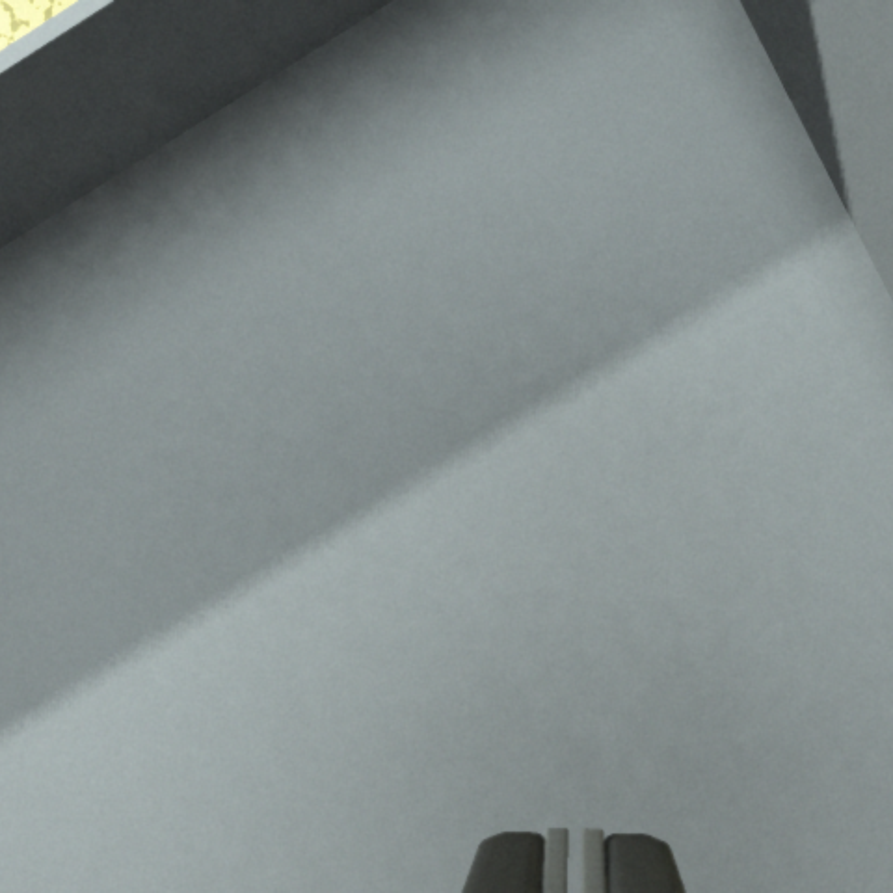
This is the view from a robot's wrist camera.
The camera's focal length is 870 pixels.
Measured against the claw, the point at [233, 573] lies left.
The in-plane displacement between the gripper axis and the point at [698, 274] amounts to 2.3 cm right and 4.6 cm up.
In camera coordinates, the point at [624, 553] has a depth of 17.6 cm.
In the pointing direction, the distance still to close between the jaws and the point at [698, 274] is 10.4 cm.
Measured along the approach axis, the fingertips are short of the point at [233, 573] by 9.3 cm.
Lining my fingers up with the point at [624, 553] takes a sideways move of 0.9 cm right.
